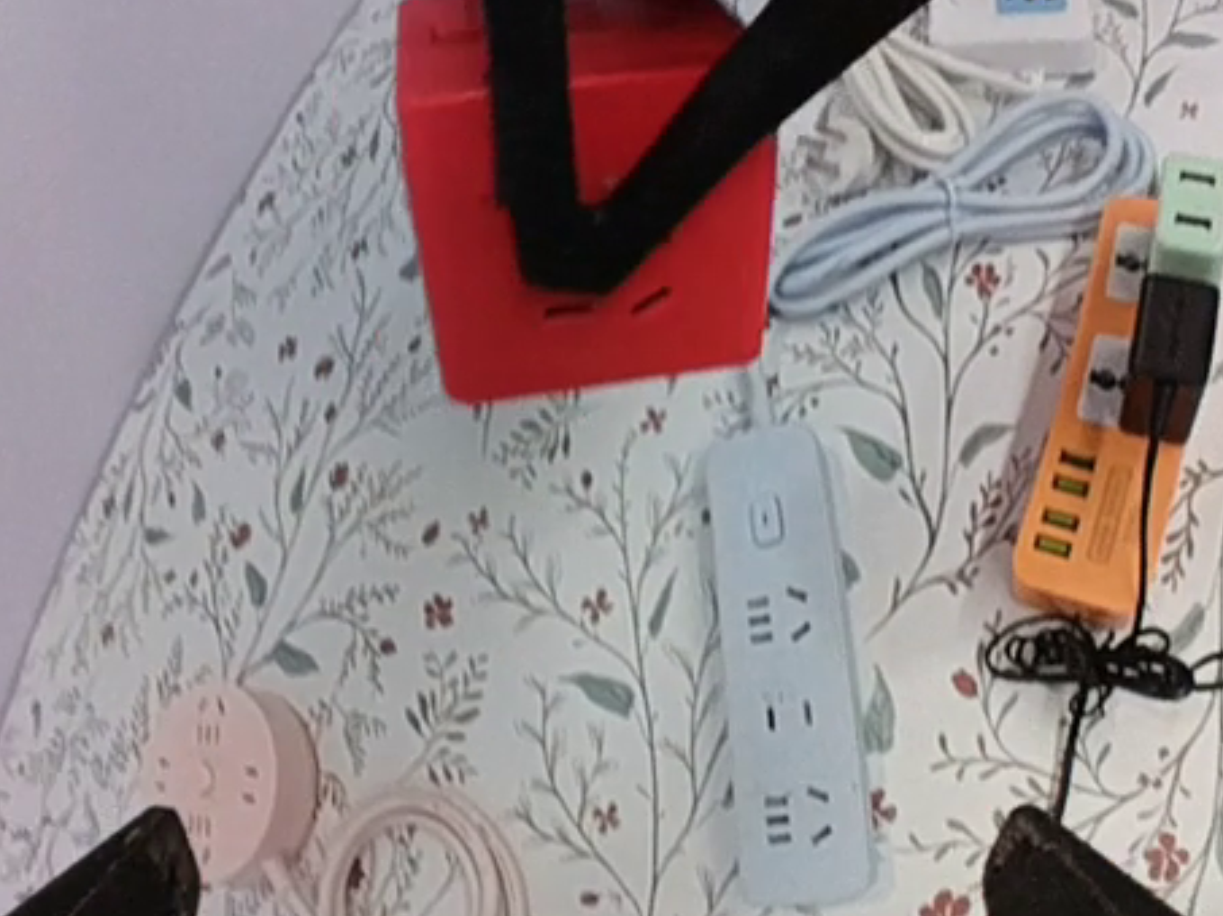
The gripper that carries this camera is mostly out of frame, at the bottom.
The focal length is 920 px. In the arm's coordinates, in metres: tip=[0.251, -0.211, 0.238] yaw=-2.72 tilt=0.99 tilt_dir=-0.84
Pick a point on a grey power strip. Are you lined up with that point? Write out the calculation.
Grey power strip: pixel (803, 822)
Where the gripper would land if it went straight down: (870, 852)
Error right in the image ≈ -0.022 m
Error up in the image ≈ 0.012 m
Image right, in the arm's axes = (cos(yaw), sin(yaw)) = (cos(-2.72), sin(-2.72)) = (-0.912, -0.409)
Image up, in the arm's axes = (-sin(yaw), cos(yaw)) = (0.409, -0.912)
Move = error right × image right + error up × image up = -0.022 × (-0.912, -0.409) + 0.012 × (0.409, -0.912) = (0.025, -0.002) m
Goal = tip + move = (0.251, -0.211) + (0.025, -0.002) = (0.276, -0.213) m
Length of the move = √(0.025² + (-0.002)²) = 0.025 m
Lined up (within 0.02 m)? 0.025 ≥ 0.02, so no
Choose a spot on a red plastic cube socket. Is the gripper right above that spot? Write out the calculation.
Red plastic cube socket: pixel (646, 36)
Where the gripper would land if it went straight down: (870, 852)
Error right in the image ≈ 0.015 m (measured in the arm's xy plane; from this camera angle, the point appears left of the landing spot)
Error up in the image ≈ 0.112 m
Image right, in the arm's axes = (cos(yaw), sin(yaw)) = (cos(-2.72), sin(-2.72)) = (-0.912, -0.409)
Image up, in the arm's axes = (-sin(yaw), cos(yaw)) = (0.409, -0.912)
Move = error right × image right + error up × image up = 0.015 × (-0.912, -0.409) + 0.112 × (0.409, -0.912) = (0.032, -0.108) m
Goal = tip + move = (0.251, -0.211) + (0.032, -0.108) = (0.283, -0.319) m
Length of the move = √(0.032² + (-0.108)²) = 0.113 m
Lined up (within 0.02 m)? 0.113 ≥ 0.02, so no
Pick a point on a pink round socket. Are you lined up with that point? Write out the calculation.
Pink round socket: pixel (233, 766)
Where the gripper would land if it went straight down: (870, 852)
Error right in the image ≈ -0.282 m
Error up in the image ≈ 0.036 m
Image right, in the arm's axes = (cos(yaw), sin(yaw)) = (cos(-2.72), sin(-2.72)) = (-0.912, -0.409)
Image up, in the arm's axes = (-sin(yaw), cos(yaw)) = (0.409, -0.912)
Move = error right × image right + error up × image up = -0.282 × (-0.912, -0.409) + 0.036 × (0.409, -0.912) = (0.272, 0.083) m
Goal = tip + move = (0.251, -0.211) + (0.272, 0.083) = (0.523, -0.128) m
Length of the move = √(0.272² + 0.083²) = 0.284 m
Lined up (within 0.02 m)? 0.284 ≥ 0.02, so no
